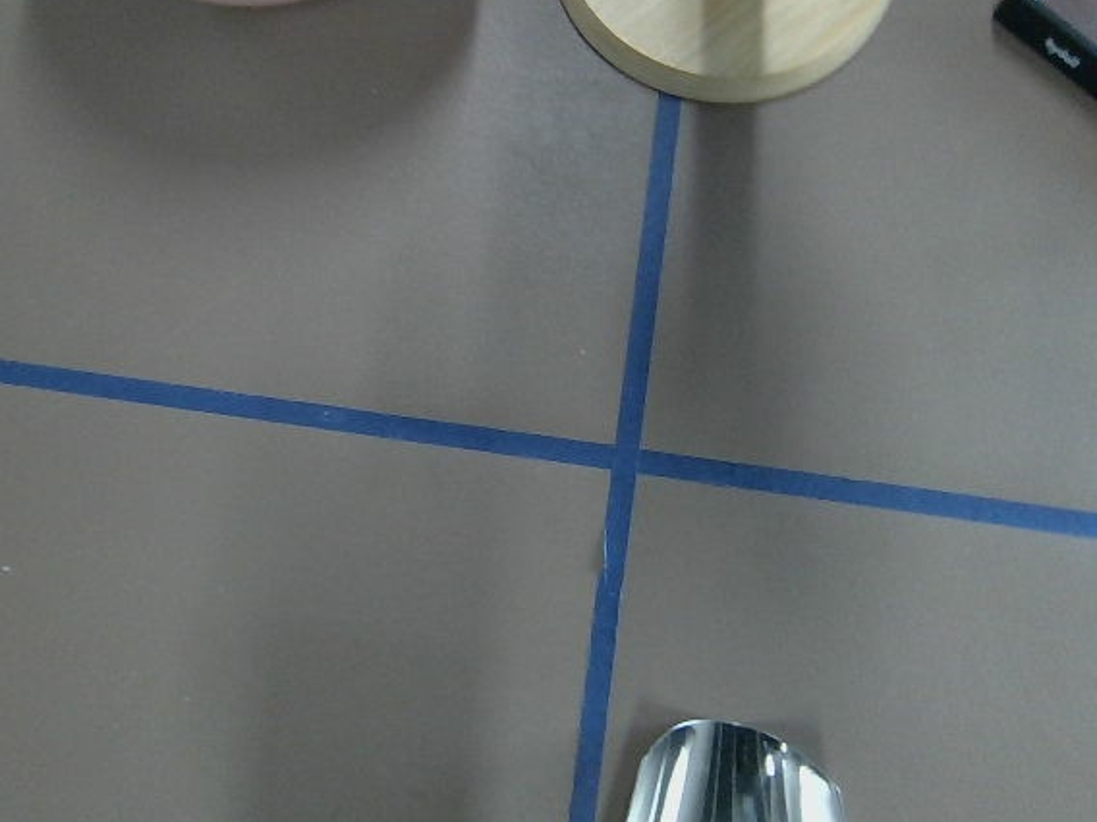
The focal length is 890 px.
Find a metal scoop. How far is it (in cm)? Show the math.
Pixel: (731, 797)
Edges: (634, 794), (839, 794)
Apparent span = 839 - 634 = 205 px
Real span: about 7.6 cm
Distance from the camera = focal length * real span / apparent span = 890 * 7.6 / 205 = 33.0 cm
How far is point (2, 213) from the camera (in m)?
0.39
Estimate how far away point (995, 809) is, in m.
0.34
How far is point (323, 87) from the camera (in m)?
0.40
